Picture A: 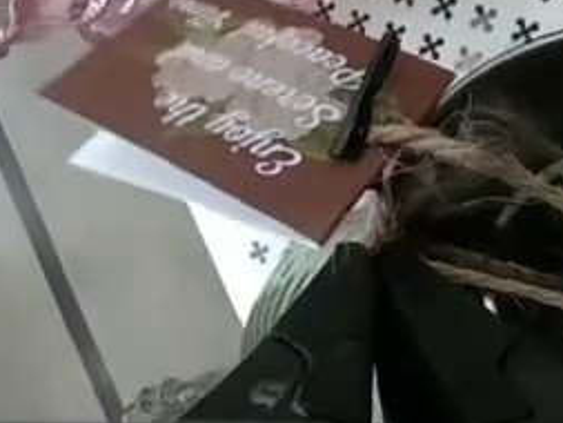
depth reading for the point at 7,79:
1.88 m
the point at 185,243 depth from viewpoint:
1.67 m
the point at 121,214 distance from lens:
1.76 m
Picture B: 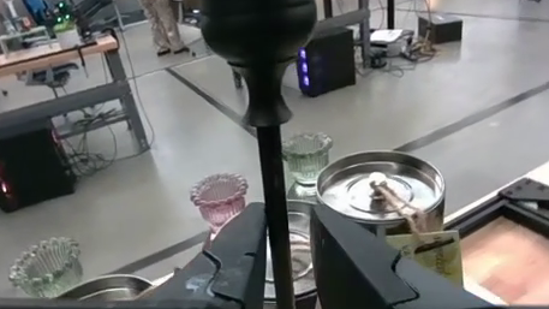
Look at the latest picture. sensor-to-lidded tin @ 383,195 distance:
0.24 m
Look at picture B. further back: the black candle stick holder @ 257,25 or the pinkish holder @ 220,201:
The pinkish holder
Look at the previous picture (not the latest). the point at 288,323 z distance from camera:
0.08 m
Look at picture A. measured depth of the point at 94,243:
1.84 m
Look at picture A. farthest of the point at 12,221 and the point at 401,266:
The point at 12,221
